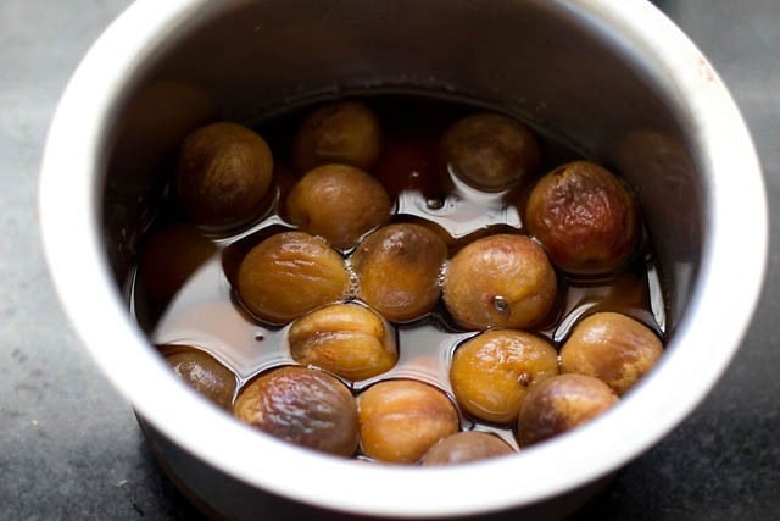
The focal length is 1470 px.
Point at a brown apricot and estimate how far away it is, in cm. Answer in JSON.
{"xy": [301, 409], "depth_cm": 44.9}
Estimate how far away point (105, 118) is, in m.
0.440
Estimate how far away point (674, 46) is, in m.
0.461
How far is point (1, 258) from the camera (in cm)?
57.0
